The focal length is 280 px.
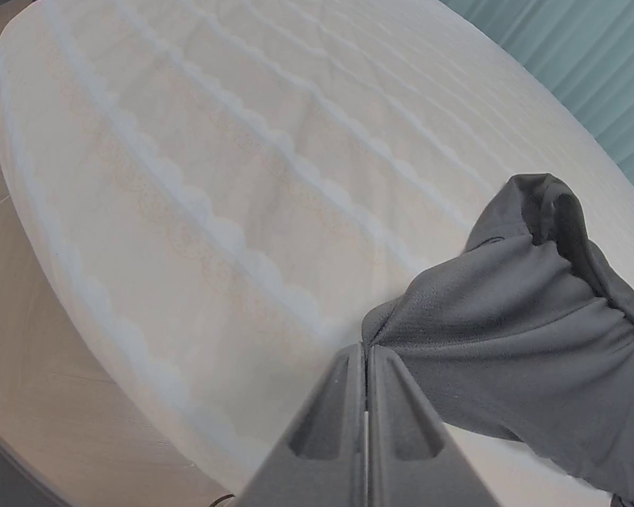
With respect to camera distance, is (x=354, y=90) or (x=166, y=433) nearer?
(x=166, y=433)

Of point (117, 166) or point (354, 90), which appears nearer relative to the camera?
point (117, 166)

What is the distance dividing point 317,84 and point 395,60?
7.02 inches

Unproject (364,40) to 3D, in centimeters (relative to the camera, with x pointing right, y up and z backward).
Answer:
(6.0, 31.1, -32.6)

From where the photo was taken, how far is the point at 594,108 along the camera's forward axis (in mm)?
846

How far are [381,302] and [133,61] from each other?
277 millimetres

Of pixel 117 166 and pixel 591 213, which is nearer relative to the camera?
pixel 117 166

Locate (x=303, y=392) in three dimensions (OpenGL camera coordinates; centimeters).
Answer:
(-0.8, -7.1, -13.7)

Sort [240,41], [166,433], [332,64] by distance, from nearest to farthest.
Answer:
[166,433] < [240,41] < [332,64]

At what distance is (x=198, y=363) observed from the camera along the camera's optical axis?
5.10 inches

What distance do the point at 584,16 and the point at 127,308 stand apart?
1791 millimetres

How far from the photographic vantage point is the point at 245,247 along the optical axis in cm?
15.8

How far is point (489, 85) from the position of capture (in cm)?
43.2

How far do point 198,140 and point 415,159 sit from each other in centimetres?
18.7

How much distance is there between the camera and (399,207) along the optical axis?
207 mm

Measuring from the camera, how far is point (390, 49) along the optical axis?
340 mm

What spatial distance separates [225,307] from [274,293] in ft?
0.09

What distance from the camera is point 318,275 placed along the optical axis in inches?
6.52

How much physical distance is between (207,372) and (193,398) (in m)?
0.01

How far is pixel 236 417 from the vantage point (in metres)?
0.12

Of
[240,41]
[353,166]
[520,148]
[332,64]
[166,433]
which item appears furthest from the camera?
[520,148]

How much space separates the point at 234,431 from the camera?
0.12 metres

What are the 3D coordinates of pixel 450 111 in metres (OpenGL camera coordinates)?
(0.175, 0.187, -0.307)
